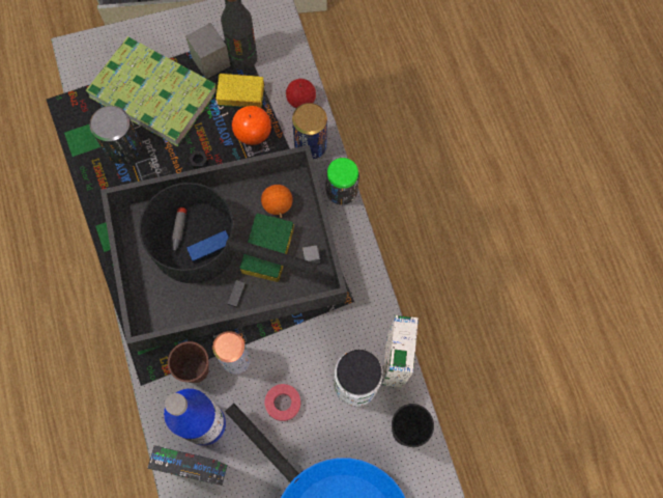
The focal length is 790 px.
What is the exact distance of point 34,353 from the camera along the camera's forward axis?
2.19 m

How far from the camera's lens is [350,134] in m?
2.40

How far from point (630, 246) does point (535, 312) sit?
36.0cm

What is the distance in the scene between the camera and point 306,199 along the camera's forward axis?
5.128 feet

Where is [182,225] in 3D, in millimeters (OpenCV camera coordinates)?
(-285, -45, 1525)

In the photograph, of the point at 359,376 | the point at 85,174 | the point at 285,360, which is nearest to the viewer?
the point at 359,376

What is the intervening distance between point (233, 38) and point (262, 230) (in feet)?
1.25

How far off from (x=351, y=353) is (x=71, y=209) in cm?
129.8

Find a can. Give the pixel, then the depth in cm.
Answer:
(115,134), 148.4 cm

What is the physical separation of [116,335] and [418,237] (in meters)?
0.90

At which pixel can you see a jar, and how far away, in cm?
[357,378], 131.7 cm

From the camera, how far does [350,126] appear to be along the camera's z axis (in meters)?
2.41

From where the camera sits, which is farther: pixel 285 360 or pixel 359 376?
pixel 285 360

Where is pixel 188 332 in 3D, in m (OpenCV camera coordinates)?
(-0.258, 0.150, 1.428)

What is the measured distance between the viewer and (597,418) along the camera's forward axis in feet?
7.04

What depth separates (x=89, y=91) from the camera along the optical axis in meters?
1.60

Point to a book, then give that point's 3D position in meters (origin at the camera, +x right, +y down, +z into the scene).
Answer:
[152, 90], at (-0.361, -0.319, 1.606)

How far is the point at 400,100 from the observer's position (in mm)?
2441

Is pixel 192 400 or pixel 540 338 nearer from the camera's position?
pixel 192 400

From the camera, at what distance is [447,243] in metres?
2.30
